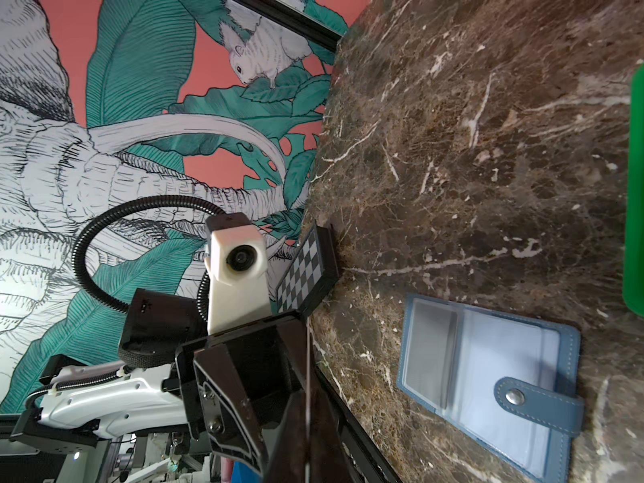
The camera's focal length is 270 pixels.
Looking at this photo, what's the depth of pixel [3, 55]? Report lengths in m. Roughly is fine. Close to 0.49 metres.
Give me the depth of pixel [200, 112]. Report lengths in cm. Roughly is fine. It's 65 centimetres away.
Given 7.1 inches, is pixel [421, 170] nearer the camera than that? No
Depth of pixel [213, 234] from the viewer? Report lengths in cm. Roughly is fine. Estimated at 17 centimetres.
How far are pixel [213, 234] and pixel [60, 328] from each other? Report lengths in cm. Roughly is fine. Around 68 centimetres.
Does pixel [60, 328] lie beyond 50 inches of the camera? No
